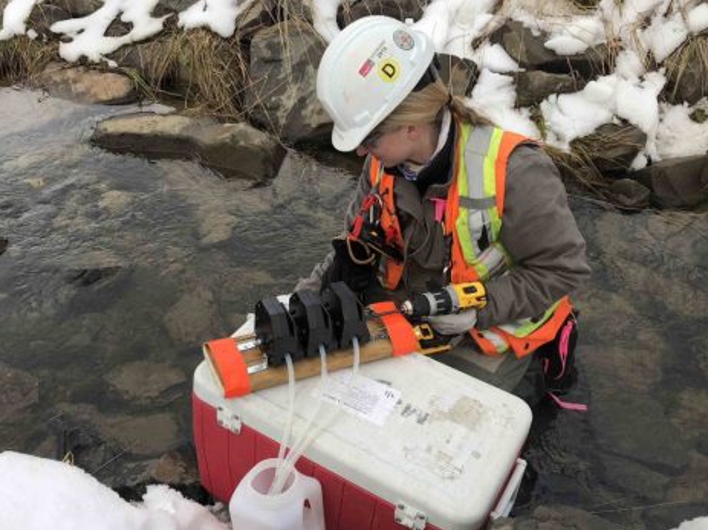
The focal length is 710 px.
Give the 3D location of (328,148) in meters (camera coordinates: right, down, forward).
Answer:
(-0.22, -1.00, 6.10)

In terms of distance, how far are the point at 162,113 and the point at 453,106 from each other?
4198 millimetres

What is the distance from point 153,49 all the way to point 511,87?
343 cm

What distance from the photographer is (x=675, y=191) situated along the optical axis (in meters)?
5.38

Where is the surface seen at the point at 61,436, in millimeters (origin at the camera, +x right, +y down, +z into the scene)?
(-1539, 903, 3670)

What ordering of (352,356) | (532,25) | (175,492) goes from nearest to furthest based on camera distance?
(352,356)
(175,492)
(532,25)

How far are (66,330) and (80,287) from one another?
398 mm

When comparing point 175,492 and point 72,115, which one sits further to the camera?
point 72,115

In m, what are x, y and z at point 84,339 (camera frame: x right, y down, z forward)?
(-1.65, 0.46, 4.27)

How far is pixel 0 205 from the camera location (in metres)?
5.31

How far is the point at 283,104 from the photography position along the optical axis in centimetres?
615

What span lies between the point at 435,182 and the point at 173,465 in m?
1.87

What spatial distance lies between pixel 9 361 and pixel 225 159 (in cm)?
243

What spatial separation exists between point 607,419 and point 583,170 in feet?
7.68

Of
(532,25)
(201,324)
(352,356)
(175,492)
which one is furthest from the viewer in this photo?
(532,25)

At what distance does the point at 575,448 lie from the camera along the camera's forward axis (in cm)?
372

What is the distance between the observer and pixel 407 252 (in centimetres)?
329

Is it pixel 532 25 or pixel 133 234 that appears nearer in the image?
pixel 133 234

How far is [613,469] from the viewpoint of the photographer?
3631mm

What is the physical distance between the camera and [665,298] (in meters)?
4.65

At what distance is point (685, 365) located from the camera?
4.20m

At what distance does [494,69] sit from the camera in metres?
6.20

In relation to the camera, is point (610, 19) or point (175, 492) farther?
point (610, 19)
